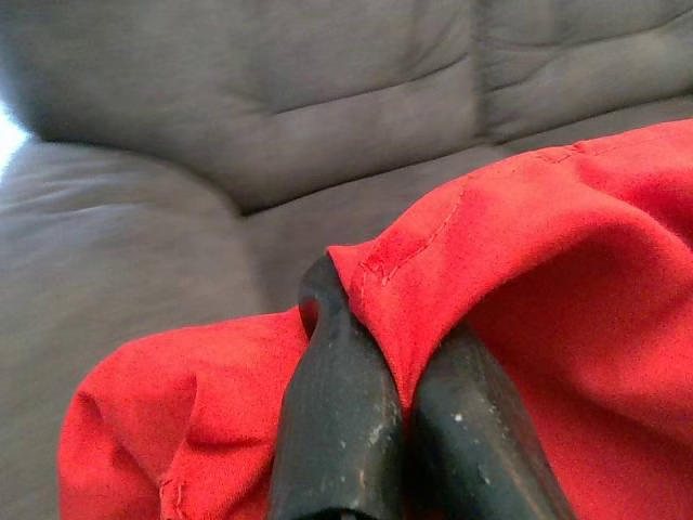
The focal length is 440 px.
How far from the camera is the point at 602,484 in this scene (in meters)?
0.089

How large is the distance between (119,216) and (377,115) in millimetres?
382

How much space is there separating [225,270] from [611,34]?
0.830 m

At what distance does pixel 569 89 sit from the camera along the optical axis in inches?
32.11

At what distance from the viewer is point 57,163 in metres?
0.522

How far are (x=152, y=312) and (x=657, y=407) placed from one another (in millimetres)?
339

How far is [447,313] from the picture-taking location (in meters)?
0.062

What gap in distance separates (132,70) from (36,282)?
0.949 ft

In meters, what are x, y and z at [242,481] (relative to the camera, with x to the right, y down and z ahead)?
(-0.018, 0.037, 0.073)

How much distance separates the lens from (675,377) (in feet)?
0.253

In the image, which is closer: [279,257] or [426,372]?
[426,372]

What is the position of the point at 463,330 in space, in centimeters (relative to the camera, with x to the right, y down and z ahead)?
(1.7, 1.0, 6.5)

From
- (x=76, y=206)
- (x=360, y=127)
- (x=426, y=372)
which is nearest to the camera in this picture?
(x=426, y=372)

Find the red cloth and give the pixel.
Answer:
[520, 282]

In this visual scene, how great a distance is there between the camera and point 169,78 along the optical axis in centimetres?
53.2

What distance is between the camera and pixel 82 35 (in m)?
0.494

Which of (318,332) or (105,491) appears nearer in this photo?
(318,332)

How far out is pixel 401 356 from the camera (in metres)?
0.060
